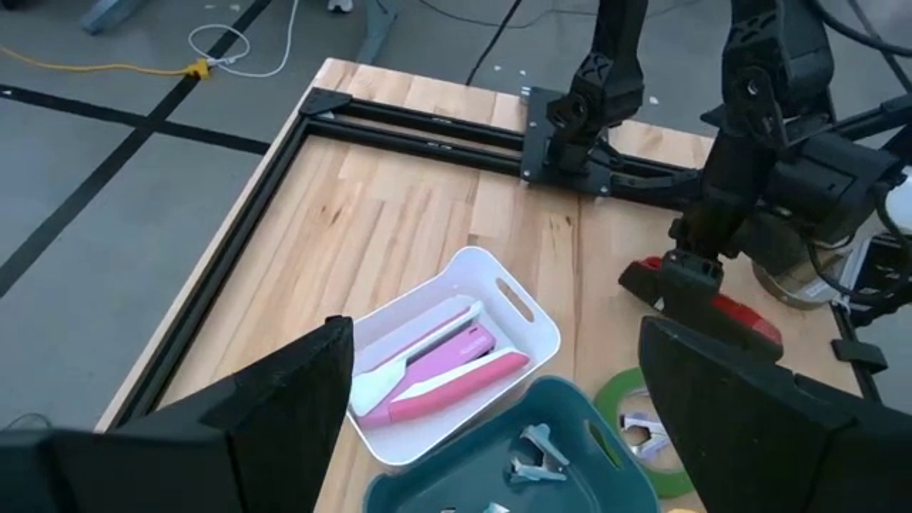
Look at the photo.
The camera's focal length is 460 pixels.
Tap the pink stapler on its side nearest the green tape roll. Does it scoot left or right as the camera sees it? left
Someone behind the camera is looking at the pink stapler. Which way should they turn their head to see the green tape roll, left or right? right
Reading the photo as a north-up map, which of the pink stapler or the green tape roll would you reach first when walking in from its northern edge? the pink stapler
